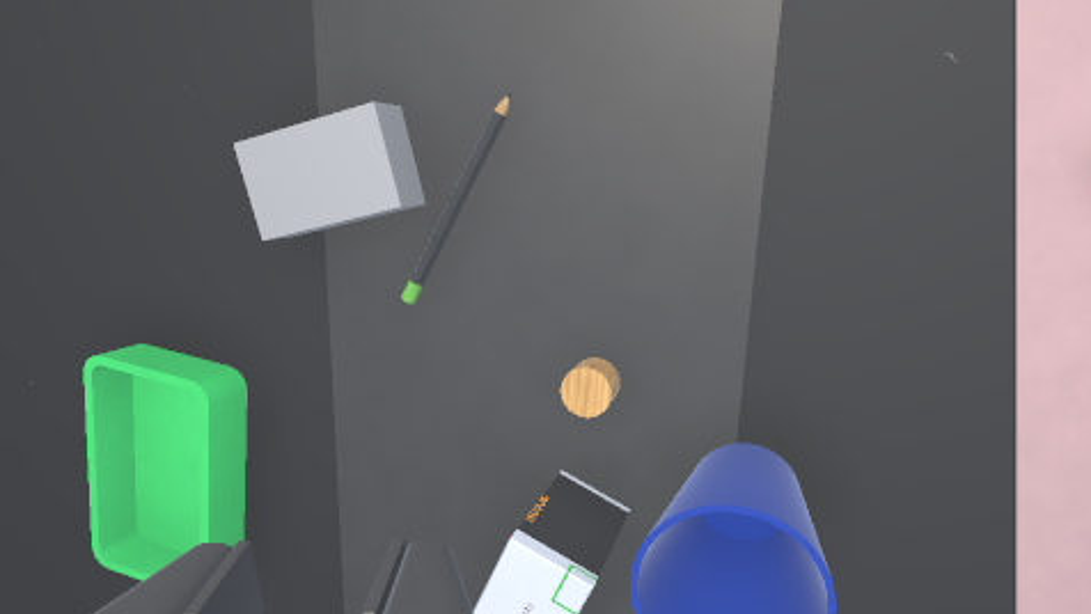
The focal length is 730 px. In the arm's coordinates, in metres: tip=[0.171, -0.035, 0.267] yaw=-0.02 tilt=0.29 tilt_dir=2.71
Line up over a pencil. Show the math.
Pencil: pixel (457, 200)
Where the gripper would land: (640, 299)
Offset right in the picture ≈ -0.094 m
Offset up in the picture ≈ 0.050 m
Picture right, in the arm's axes = (cos(yaw), sin(yaw)) = (cos(-0.02), sin(-0.02)) = (1.000, -0.020)
Picture up, in the arm's axes = (-sin(yaw), cos(yaw)) = (0.020, 1.000)
Move = offset right × picture right + offset up × picture up = -0.094 × (1.000, -0.020) + 0.050 × (0.020, 1.000) = (-0.093, 0.052) m
Target = tip + move = (0.171, -0.035) + (-0.093, 0.052) = (0.078, 0.017) m
Distance to move = √((-0.093)² + 0.052²) = 0.107 m
Lined up before the move (within 0.02 m)? 0.107 ≥ 0.02, so no
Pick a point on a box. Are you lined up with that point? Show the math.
Box: pixel (544, 583)
Where the gripper would land: (640, 299)
Offset right in the picture ≈ -0.028 m
Offset up in the picture ≈ -0.118 m
Picture right, in the arm's axes = (cos(yaw), sin(yaw)) = (cos(-0.02), sin(-0.02)) = (1.000, -0.020)
Picture up, in the arm's axes = (-sin(yaw), cos(yaw)) = (0.020, 1.000)
Move = offset right × picture right + offset up × picture up = -0.028 × (1.000, -0.020) + (-0.118) × (0.020, 1.000) = (-0.030, -0.117) m
Target = tip + move = (0.171, -0.035) + (-0.030, -0.117) = (0.141, -0.152) m
Distance to move = √((-0.030)² + (-0.117)²) = 0.121 m
Lined up (within 0.02 m)? 0.121 ≥ 0.02, so no
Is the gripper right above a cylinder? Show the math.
Cylinder: pixel (590, 388)
Where the gripper would land: (640, 299)
Offset right in the picture ≈ -0.021 m
Offset up in the picture ≈ -0.042 m
Picture right, in the arm's axes = (cos(yaw), sin(yaw)) = (cos(-0.02), sin(-0.02)) = (1.000, -0.020)
Picture up, in the arm's axes = (-sin(yaw), cos(yaw)) = (0.020, 1.000)
Move = offset right × picture right + offset up × picture up = -0.021 × (1.000, -0.020) + (-0.042) × (0.020, 1.000) = (-0.022, -0.042) m
Target = tip + move = (0.171, -0.035) + (-0.022, -0.042) = (0.149, -0.077) m
Distance to move = √((-0.022)² + (-0.042)²) = 0.047 m
Lined up (within 0.02 m)? 0.047 ≥ 0.02, so no
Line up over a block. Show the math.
Block: pixel (331, 170)
Where the gripper would land: (640, 299)
Offset right in the picture ≈ -0.154 m
Offset up in the picture ≈ 0.066 m
Picture right, in the arm's axes = (cos(yaw), sin(yaw)) = (cos(-0.02), sin(-0.02)) = (1.000, -0.020)
Picture up, in the arm's axes = (-sin(yaw), cos(yaw)) = (0.020, 1.000)
Move = offset right × picture right + offset up × picture up = -0.154 × (1.000, -0.020) + 0.066 × (0.020, 1.000) = (-0.153, 0.069) m
Target = tip + move = (0.171, -0.035) + (-0.153, 0.069) = (0.018, 0.034) m
Distance to move = √((-0.153)² + 0.069²) = 0.168 m
Lined up before the move (within 0.02 m)? 0.168 ≥ 0.02, so no
